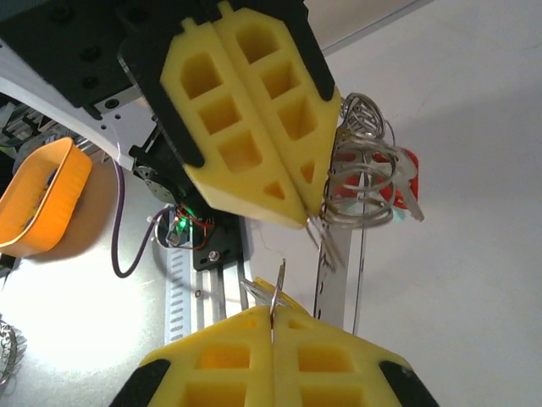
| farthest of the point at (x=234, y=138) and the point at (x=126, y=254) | The point at (x=126, y=254). |
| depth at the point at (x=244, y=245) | 17 inches. |
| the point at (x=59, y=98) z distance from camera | 13 inches. |
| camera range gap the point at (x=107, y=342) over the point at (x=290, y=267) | 2 inches. |
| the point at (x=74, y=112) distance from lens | 13 inches. |
